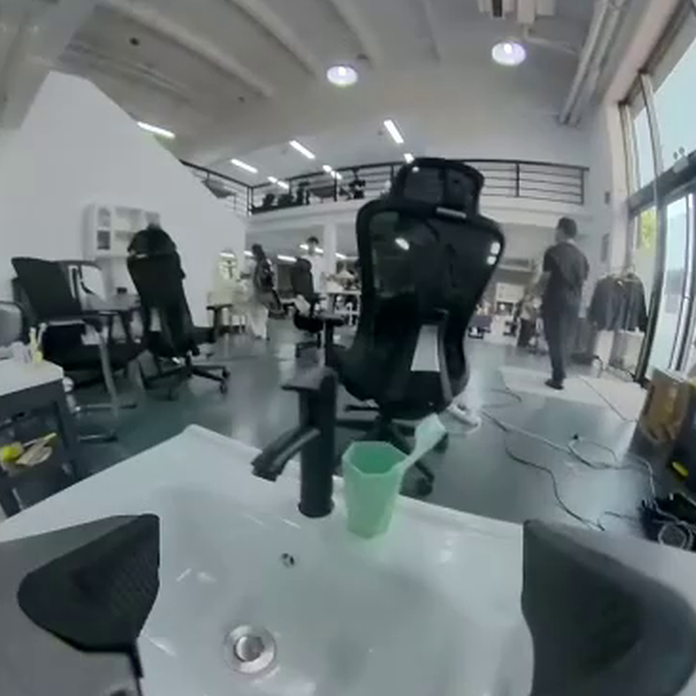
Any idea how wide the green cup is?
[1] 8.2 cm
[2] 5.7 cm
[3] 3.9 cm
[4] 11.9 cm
2
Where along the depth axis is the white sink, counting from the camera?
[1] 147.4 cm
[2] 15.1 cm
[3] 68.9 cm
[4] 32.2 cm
4
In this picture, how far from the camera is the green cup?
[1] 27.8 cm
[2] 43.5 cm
1
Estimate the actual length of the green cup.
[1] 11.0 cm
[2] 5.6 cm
1
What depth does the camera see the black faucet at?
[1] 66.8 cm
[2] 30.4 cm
2
